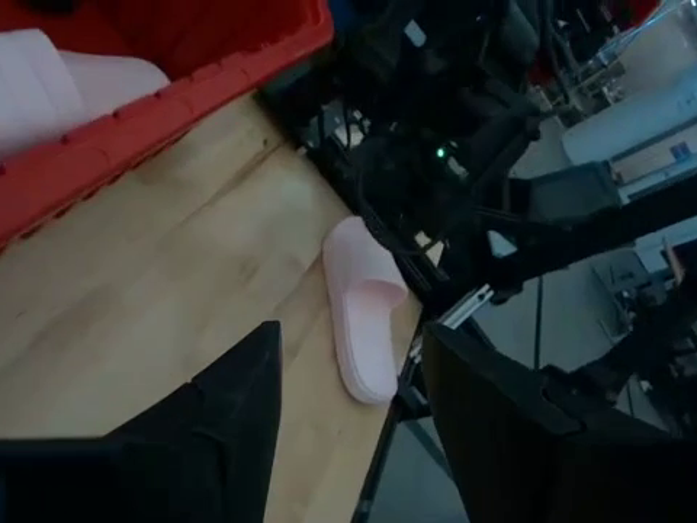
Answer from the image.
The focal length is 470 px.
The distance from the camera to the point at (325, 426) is 20.0 inches.
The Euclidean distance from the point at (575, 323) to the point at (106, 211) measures 186.8 inches.
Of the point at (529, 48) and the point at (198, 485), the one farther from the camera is the point at (529, 48).
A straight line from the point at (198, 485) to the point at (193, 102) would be 9.6 inches long.
